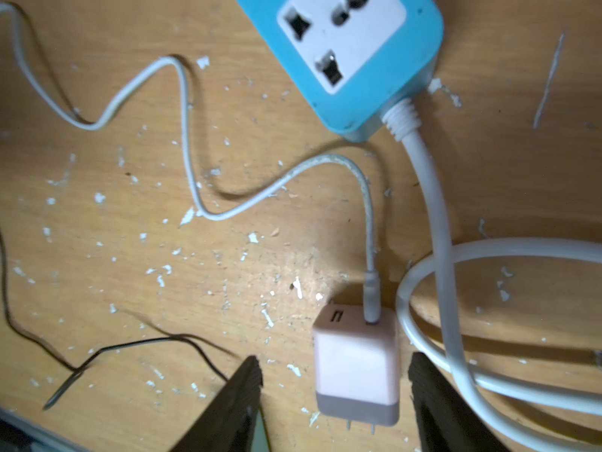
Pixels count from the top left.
Input: How far off is the blue power strip @ (x=350, y=59) from whoever took this picture in centimetres? Format: JSON
Output: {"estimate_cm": 8.6}
Input: Which one is farther, camera-wise: the point at (x=109, y=345) or the pink charger adapter @ (x=356, y=374)? Format: JSON
Output: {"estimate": "point at (x=109, y=345)"}
Input: Any idea how far the point at (x=31, y=157) is from the pink charger adapter @ (x=356, y=374) in centimetres? Format: JSON
Output: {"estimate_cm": 26.2}
Input: Estimate depth: the point at (x=454, y=237). (in centimetres) Format: JSON
Output: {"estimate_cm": 11.0}
Input: dist the point at (x=145, y=124) to the blue power strip @ (x=350, y=59) in centimetres? Format: JSON
Output: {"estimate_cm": 13.5}
Input: Which object lies further away from the lens, the point at (x=145, y=124) or the point at (x=496, y=387)? Format: JSON
Output: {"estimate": "point at (x=145, y=124)"}
